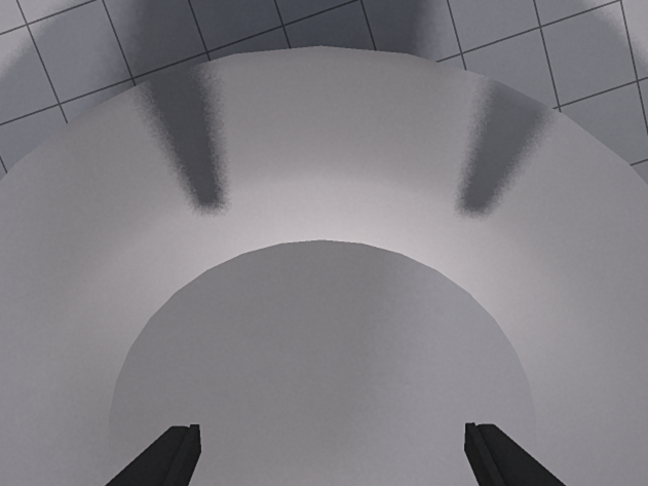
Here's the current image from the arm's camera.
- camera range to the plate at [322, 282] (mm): 143
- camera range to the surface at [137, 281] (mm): 140
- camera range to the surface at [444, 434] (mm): 152
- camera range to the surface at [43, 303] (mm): 135
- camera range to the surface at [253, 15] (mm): 134
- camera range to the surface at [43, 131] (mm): 140
